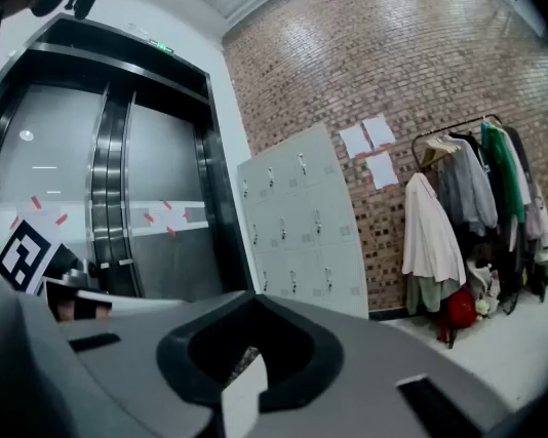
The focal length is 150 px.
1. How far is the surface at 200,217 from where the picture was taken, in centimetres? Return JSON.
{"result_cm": 125.9}
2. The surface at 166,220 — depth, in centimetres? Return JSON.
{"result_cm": 99.1}
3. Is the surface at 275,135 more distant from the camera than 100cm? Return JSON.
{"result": true}
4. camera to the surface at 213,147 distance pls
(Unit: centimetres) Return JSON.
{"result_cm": 135.0}
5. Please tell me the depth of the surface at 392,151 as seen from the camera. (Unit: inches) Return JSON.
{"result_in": 45.0}
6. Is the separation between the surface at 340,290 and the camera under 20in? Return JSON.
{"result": false}
